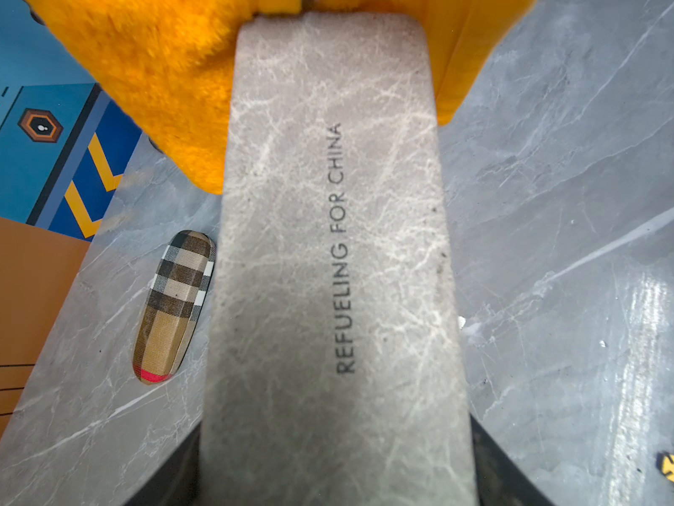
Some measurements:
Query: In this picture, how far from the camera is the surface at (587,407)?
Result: Its depth is about 18 cm.
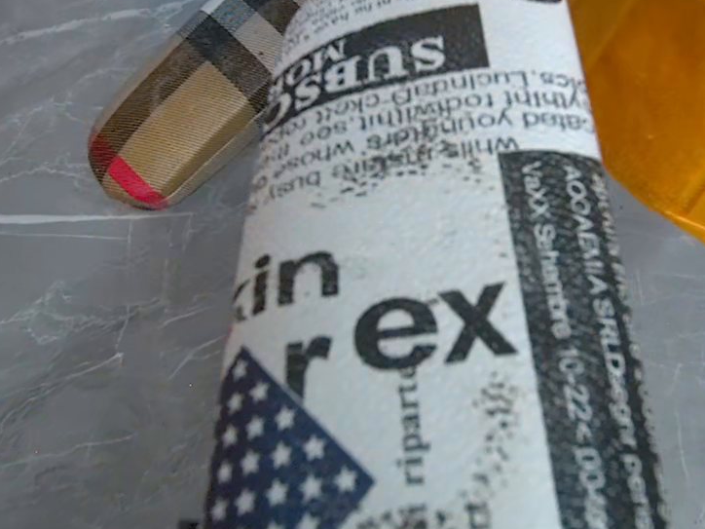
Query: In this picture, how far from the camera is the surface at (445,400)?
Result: Its depth is about 8 cm.
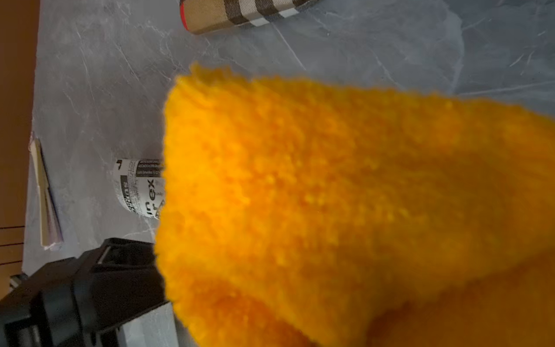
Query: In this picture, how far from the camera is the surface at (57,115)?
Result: Its depth is about 55 cm.
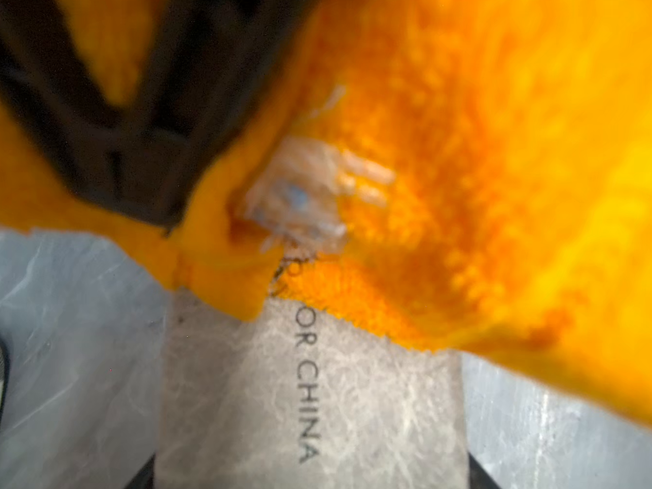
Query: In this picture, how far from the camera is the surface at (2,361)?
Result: Its depth is about 19 cm.
